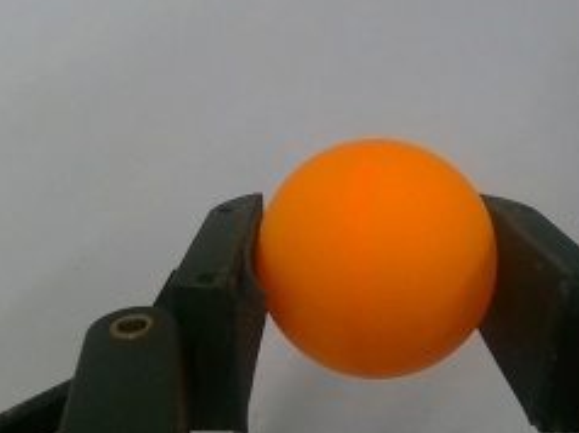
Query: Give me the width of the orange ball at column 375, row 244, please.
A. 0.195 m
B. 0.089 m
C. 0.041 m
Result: C
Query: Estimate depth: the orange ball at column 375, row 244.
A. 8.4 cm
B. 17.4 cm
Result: A
